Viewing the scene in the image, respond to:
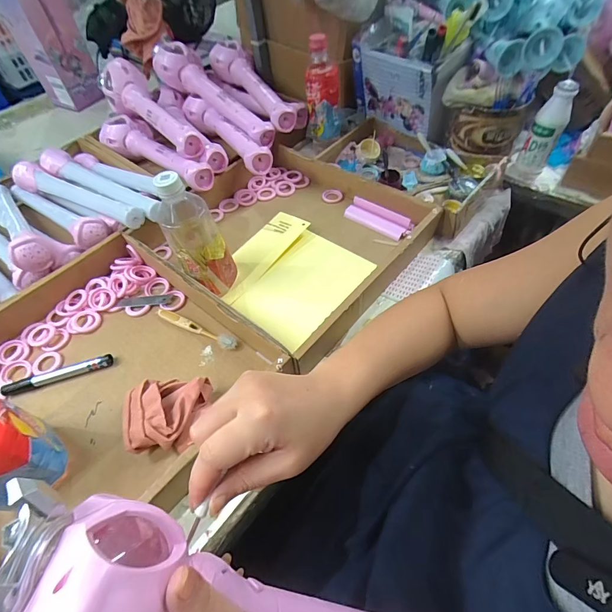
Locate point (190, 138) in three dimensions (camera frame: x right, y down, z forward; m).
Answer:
(-0.191, -0.279, 0.602)

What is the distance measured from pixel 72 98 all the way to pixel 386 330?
3.404ft

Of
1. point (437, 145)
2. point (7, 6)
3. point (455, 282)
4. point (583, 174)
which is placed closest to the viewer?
point (455, 282)

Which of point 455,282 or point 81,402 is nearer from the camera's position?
point 455,282

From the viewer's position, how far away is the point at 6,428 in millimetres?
332

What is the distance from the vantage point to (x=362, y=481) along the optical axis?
49.2cm

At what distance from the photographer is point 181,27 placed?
3.523 feet

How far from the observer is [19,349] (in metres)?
0.503

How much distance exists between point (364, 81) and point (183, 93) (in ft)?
1.268

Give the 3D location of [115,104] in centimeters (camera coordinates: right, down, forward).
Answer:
(-38.3, -40.6, 73.3)

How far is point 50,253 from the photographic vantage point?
0.535m

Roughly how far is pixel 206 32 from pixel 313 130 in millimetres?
695

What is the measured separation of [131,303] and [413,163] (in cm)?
58.6

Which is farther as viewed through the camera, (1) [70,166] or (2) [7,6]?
(2) [7,6]

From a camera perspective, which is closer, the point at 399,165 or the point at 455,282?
the point at 455,282

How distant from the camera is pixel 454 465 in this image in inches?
14.04

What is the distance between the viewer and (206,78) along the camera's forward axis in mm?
750

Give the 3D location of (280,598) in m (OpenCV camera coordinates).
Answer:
(-0.017, 0.200, 0.242)

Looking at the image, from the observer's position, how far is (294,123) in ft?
2.324

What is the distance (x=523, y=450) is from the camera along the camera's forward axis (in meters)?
0.249

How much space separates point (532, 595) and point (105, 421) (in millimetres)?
444

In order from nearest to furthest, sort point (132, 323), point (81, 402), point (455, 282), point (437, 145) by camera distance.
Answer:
point (455, 282), point (81, 402), point (132, 323), point (437, 145)

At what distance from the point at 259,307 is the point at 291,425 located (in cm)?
33.1
